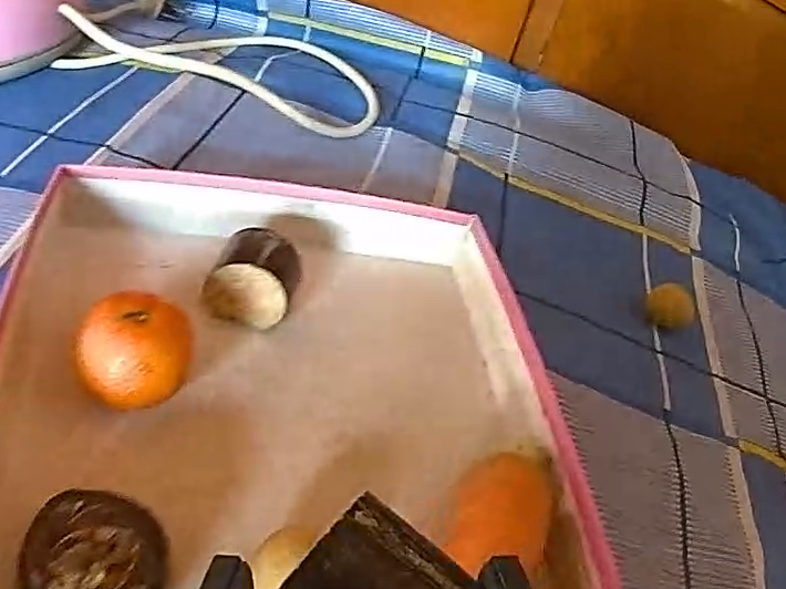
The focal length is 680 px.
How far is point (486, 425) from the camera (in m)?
0.253
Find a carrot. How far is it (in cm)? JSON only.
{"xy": [499, 499], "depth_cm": 20.4}
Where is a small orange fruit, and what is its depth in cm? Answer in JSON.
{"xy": [131, 344], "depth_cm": 19.8}
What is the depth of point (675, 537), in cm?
24.9
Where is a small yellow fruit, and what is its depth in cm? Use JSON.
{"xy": [665, 305], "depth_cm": 33.9}
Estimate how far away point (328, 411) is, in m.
0.242
